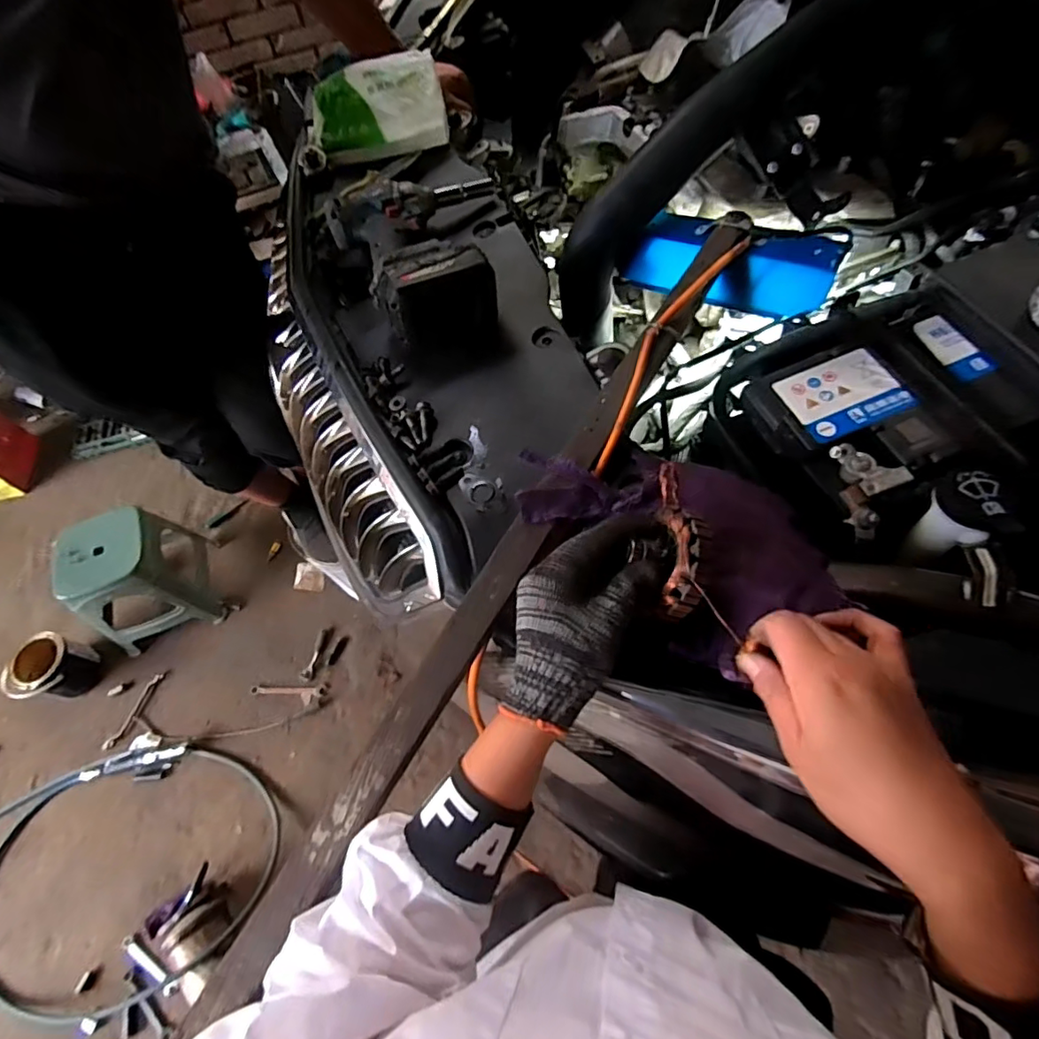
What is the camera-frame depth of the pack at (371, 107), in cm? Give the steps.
Edges: (310, 132), (444, 102)
Physical size across the line of sight ≈ 19.2 cm
Size in the image = √((444 − 310)² + (132 − 102)²) = 137 px
Focal length ≈ 560 px
Distance = focal length × physical size ÷ size in the image = 560 × 19.2 ÷ 137 = 78.5 cm
